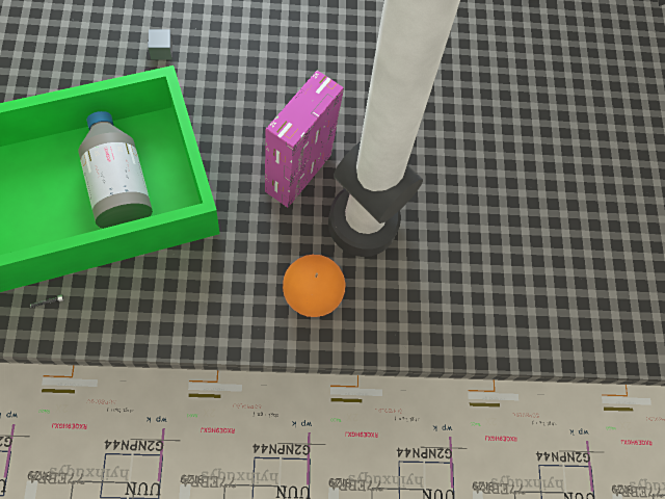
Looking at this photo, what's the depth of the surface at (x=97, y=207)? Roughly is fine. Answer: Estimated at 0.86 m.
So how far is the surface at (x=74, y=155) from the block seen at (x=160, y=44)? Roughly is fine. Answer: Looks like 0.18 m.
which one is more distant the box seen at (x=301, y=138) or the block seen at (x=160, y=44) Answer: The block is more distant.
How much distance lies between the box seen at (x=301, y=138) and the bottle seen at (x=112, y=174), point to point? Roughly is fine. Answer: That's roughly 0.23 m.
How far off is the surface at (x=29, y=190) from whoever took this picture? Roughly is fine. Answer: The depth is 0.92 m.
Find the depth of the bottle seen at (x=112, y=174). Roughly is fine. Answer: 0.86 m or so.
